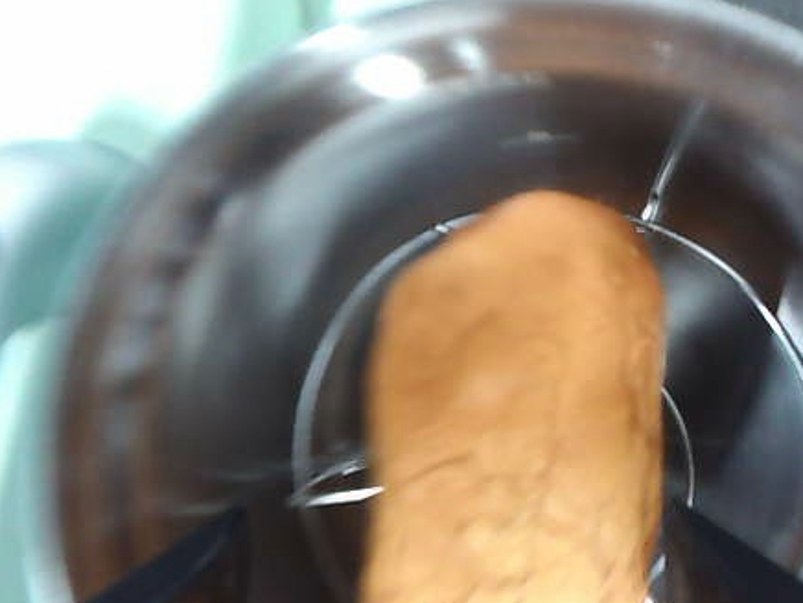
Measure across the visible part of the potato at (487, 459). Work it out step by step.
Physical span ~ 4.9 cm
Endpoints: (369, 458), (664, 462)
Span in pixels = sqrt((664 - 369)**2 + (462 - 458)**2) = 295 px
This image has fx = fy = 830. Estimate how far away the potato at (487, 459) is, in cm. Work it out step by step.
Distance from the camera = focal length * physical span / span in pixels = 830 * 4.9 / 295 = 13.8 cm
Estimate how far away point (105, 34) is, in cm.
18.4
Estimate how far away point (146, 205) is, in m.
0.132
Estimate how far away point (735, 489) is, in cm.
19.0
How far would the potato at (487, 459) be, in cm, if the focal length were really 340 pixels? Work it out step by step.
Distance from the camera = focal length * physical span / span in pixels = 340 * 4.9 / 295 = 5.6 cm
